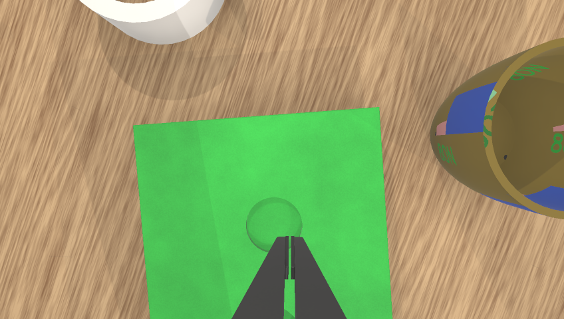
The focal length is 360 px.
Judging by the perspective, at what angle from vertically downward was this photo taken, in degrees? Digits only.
2
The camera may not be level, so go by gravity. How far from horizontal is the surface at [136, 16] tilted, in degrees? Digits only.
0
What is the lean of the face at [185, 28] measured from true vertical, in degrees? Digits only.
0
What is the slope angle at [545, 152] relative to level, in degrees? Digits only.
79
